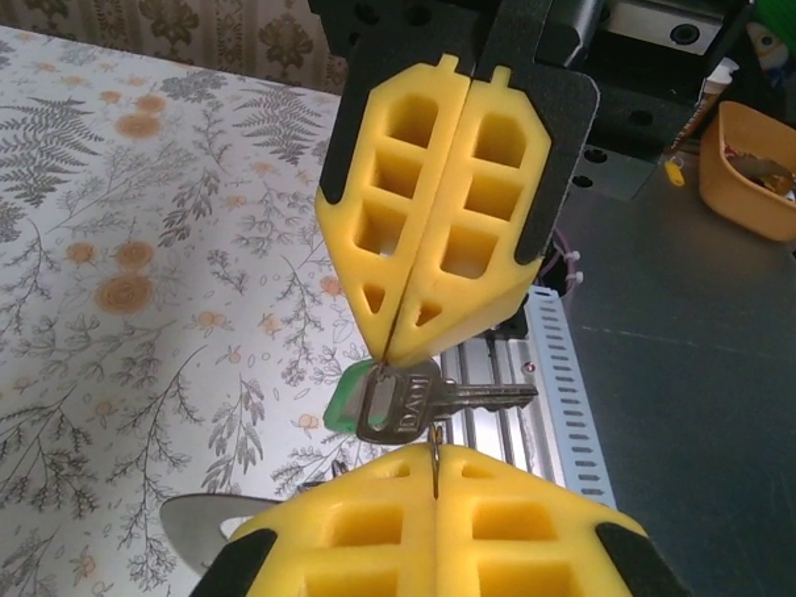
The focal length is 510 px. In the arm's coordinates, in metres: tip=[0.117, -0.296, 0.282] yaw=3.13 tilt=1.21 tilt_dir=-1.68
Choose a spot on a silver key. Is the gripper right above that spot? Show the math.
Silver key: pixel (434, 400)
Spot straight below the gripper: below the picture
Offset right in the picture: about 0.005 m
Offset up in the picture: about 0.025 m
Picture right, in the arm's axes = (cos(yaw), sin(yaw)) = (cos(3.13), sin(3.13)) = (-1.000, 0.012)
Picture up, in the arm's axes = (-sin(yaw), cos(yaw)) = (-0.012, -1.000)
Move = offset right * picture right + offset up * picture up = 0.005 * (-1.000, 0.012) + 0.025 * (-0.012, -1.000) = (-0.005, -0.025) m
New position = tip + move = (0.117, -0.296) + (-0.005, -0.025) = (0.112, -0.321) m
Length of the move = sqrt((-0.005)^2 + (-0.025)^2) = 0.025 m
Lined up (within 0.02 m)? 0.025 >= 0.02, so no
